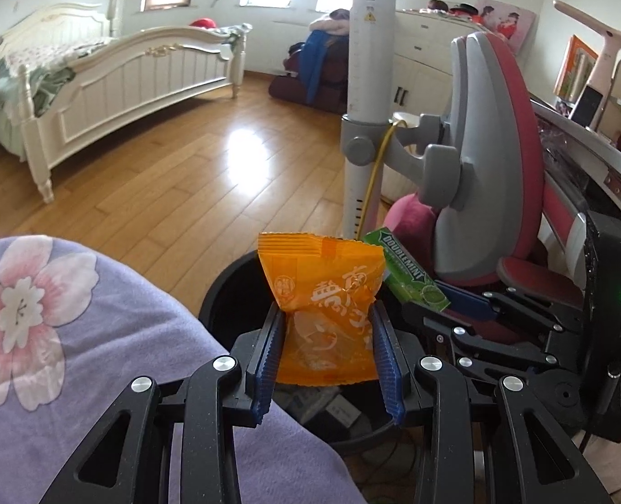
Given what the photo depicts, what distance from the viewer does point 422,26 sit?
4.515 ft

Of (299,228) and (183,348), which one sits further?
(299,228)

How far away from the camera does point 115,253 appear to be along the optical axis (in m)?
0.820

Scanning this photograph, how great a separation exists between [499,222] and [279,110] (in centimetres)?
217.4

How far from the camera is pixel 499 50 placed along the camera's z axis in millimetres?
202

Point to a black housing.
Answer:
(616, 305)

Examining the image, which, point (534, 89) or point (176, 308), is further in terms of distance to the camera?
point (534, 89)

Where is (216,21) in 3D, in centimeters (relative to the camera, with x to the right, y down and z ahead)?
(-120.6, -282.0, 243.5)

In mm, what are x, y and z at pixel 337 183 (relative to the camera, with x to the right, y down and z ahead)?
(137, -344, 1380)

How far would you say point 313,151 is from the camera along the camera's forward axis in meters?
1.613

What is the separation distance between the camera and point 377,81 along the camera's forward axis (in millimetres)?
387

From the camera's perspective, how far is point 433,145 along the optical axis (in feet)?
1.122

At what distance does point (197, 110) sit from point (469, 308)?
89.00 inches

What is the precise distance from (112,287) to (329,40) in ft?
7.848

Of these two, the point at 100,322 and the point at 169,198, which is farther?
the point at 169,198

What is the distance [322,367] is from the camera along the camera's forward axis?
0.373 ft

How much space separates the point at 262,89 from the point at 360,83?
8.535 ft

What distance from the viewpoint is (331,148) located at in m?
1.692
